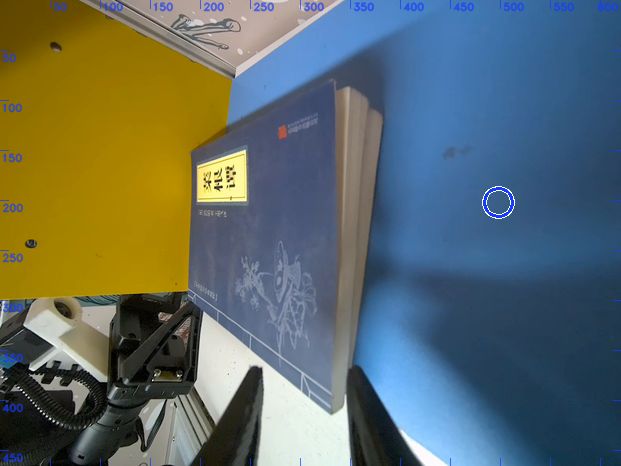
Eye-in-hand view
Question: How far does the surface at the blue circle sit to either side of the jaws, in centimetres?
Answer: Just about 6.8 centimetres to the right.

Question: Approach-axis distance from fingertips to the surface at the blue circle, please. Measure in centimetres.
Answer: The surface at the blue circle: 2.2 centimetres.

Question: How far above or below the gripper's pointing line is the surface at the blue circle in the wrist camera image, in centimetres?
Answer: The surface at the blue circle is 5.5 centimetres up.

